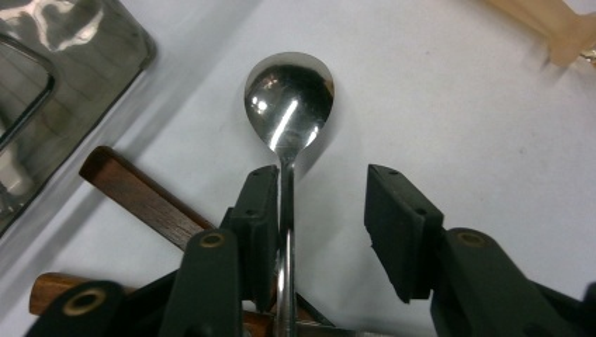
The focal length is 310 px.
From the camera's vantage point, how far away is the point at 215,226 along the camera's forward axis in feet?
0.411

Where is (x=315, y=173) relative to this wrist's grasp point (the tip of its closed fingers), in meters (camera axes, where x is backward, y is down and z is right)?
(-0.015, -0.006, -0.002)

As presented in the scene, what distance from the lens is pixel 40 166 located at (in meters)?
0.123

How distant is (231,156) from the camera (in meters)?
0.132

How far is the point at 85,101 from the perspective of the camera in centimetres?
12.2

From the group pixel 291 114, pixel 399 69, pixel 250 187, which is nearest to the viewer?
pixel 250 187

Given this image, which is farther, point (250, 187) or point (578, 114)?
point (578, 114)

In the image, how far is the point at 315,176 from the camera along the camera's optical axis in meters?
0.128

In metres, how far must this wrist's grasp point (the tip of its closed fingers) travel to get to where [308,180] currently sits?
0.015

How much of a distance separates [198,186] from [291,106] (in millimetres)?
53

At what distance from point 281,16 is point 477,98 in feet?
0.306

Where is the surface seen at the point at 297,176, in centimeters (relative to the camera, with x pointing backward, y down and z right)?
(-12.8, 0.3, 0.0)

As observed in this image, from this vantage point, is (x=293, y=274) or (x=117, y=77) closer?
(x=293, y=274)

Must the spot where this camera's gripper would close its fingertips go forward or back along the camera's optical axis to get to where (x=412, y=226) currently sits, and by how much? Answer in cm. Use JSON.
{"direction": "back", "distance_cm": 4.3}

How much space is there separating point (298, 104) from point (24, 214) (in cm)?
12.9

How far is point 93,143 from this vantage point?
0.136 metres

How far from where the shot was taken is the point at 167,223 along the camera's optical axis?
0.121 metres

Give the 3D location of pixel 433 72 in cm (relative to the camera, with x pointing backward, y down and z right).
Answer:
(-13.1, -4.2, 5.9)

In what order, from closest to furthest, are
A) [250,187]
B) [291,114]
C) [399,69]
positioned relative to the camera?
[250,187] → [291,114] → [399,69]

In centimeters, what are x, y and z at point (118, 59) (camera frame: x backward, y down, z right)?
(-12.4, -4.5, -7.3)

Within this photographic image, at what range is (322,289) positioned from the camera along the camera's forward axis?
0.397ft

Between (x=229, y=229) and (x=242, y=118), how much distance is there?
0.240 ft

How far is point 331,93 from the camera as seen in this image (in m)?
0.125

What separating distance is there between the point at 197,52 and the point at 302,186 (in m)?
0.079

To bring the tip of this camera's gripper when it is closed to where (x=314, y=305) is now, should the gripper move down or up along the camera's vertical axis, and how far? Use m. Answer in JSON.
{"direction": "down", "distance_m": 0.047}

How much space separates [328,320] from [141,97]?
126 millimetres
